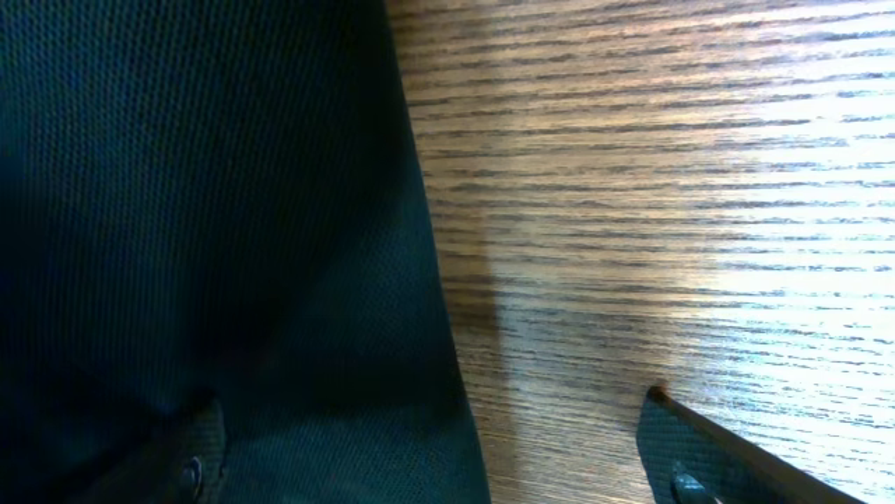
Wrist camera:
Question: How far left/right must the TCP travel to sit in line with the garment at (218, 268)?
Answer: For the garment at (218, 268): 41 mm to the left.

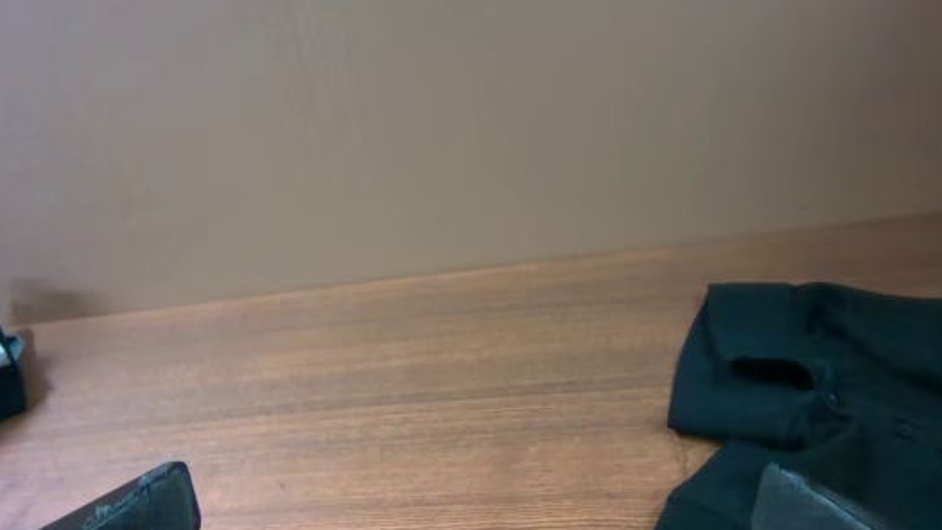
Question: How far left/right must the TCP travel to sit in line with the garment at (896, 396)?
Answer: For the garment at (896, 396): 247 mm to the right.

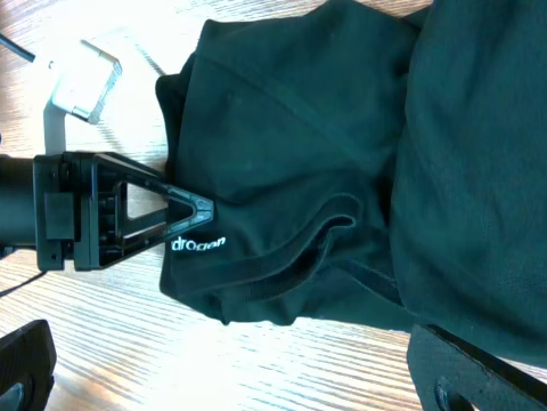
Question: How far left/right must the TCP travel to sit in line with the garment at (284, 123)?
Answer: For the garment at (284, 123): 26 mm to the right.

